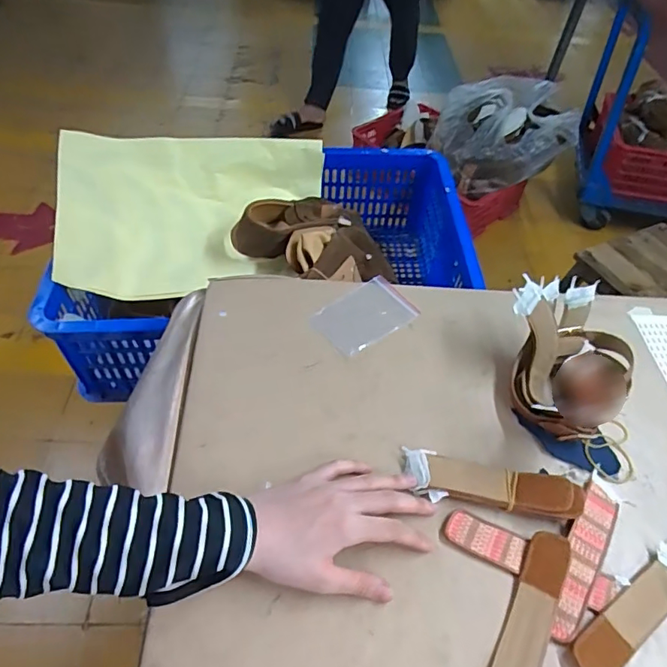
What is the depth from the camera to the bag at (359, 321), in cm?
58.1
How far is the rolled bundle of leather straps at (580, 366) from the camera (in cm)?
49.6
